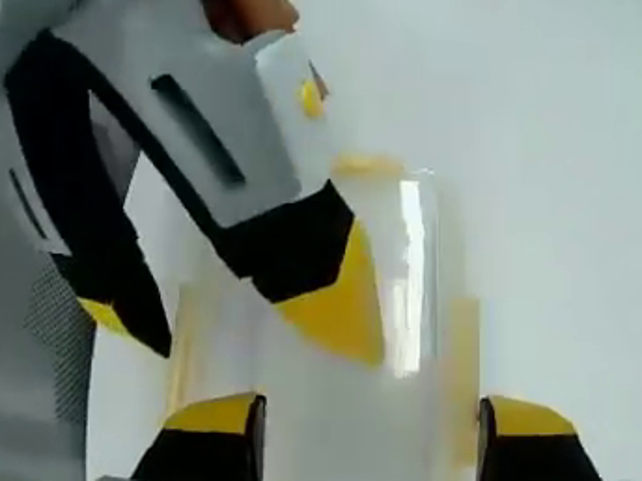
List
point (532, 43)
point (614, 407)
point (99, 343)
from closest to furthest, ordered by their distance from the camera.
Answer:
point (614, 407)
point (99, 343)
point (532, 43)

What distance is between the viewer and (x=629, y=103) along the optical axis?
0.224 metres

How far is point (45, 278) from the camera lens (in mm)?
238

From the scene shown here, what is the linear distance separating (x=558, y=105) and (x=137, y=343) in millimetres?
337

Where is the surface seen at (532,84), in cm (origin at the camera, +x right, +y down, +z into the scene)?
(15.7, -11.5, 24.6)

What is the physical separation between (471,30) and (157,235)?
295 mm

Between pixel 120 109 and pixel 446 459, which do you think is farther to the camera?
pixel 446 459

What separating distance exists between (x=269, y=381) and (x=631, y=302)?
0.217 metres

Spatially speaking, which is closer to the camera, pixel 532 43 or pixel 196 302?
pixel 196 302

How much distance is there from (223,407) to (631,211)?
25.6cm

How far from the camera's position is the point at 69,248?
104 mm

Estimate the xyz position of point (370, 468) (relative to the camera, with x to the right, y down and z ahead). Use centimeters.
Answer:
(2.3, 12.1, 18.1)

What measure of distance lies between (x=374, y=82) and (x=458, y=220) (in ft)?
0.405

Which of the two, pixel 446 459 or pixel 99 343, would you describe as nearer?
pixel 446 459

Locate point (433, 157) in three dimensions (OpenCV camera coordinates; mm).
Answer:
(72, -53, 240)

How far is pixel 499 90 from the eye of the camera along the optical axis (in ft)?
0.819

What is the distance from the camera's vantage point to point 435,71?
266 mm

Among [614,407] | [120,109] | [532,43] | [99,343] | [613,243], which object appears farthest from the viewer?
[532,43]

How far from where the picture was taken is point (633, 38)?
0.247 m

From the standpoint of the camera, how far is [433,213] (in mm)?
226

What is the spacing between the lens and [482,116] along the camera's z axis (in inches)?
9.61

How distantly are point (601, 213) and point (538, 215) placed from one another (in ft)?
0.152

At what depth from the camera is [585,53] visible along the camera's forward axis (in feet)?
0.818
